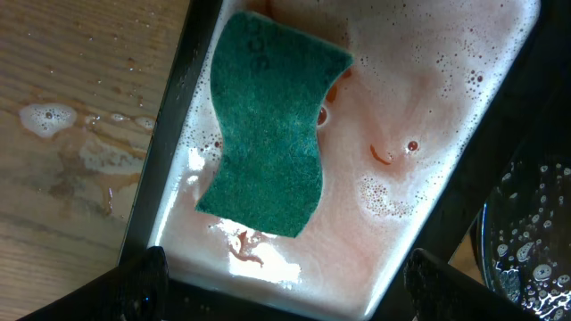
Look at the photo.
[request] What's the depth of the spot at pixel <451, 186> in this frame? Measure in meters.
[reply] 0.196 meters
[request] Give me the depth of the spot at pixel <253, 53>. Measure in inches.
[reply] 6.2 inches
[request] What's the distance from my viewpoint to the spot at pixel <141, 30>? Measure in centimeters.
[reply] 16.6 centimeters
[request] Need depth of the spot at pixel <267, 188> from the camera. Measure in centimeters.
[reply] 18.1 centimeters
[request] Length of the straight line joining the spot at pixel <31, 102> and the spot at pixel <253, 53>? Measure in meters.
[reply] 0.140 meters
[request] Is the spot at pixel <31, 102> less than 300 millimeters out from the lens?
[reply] yes
